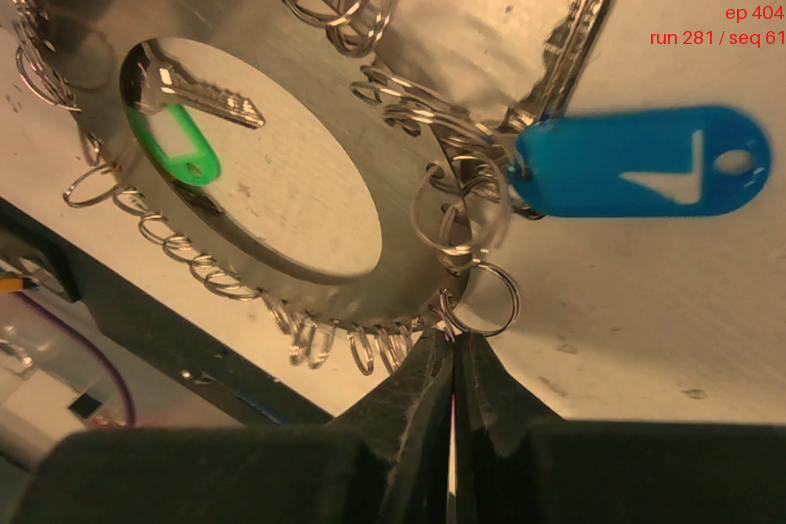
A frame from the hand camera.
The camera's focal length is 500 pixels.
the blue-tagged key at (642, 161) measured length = 5cm
